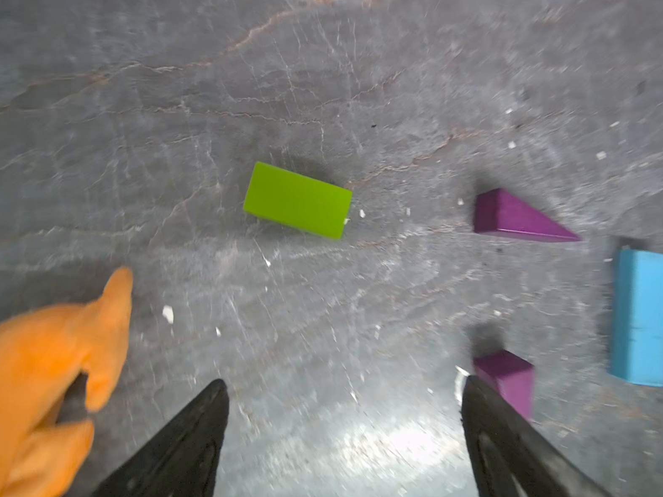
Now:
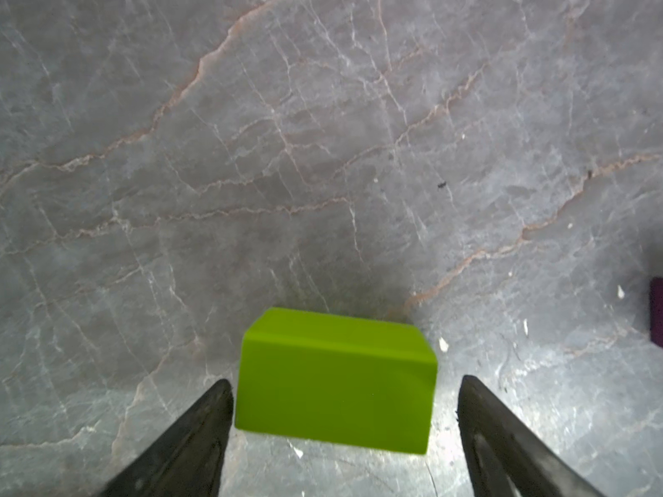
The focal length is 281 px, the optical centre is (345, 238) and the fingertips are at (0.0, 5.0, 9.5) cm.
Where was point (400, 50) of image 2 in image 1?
[361, 51]
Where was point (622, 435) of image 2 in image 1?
[453, 280]
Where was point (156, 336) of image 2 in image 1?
[193, 178]
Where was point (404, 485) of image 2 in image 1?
[326, 291]
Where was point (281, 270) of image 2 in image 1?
[276, 154]
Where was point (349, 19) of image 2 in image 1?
[337, 29]
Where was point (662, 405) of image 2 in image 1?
[475, 267]
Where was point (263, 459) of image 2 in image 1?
[245, 263]
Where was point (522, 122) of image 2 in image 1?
[420, 102]
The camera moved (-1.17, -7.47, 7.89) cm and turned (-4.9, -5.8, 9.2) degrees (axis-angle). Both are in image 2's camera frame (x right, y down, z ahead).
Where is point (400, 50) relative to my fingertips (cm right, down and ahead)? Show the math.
In image 1: (361, 51)
Lens distortion: small, but non-square pixels can throw off triangulation
Depth ≈ 10.8 cm
Right of the camera ≈ 2.1 cm
Down from the camera ≈ -6.8 cm
Offset = (right, down, depth) - fingertips = (2.1, -6.8, 10.8) - (0.0, 5.0, 9.5) = (2.1, -11.8, 1.3) cm
Between the fingers? no
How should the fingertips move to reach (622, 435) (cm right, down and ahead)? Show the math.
In image 1: (453, 280)
Lens distortion: small
Corrected for the turn = (453, 280) rotated by (4.9, 5.8, -9.2) degrees = (490, 236)
Disparity in y = 236 - 435 = -199 px
Pixels from centre = 236 - 238 = -2 px
Depth = (focal length * move down - pixels from centre * move ahead) / disparity = (281 * (-7.47) - (-2) * 7.89) / (-199) = (-2099.07 - (-15.78)) / (-199) = -2083.29 / (-199) = 10.5 cm
Right of the camera ≈ 10.4 cm
Down from the camera ≈ 6.9 cm
Offset = (right, down, depth) - fingertips = (10.4, 6.9, 10.5) - (0.0, 5.0, 9.5) = (10.4, 1.9, 1.0) cm
Between the fingers? no
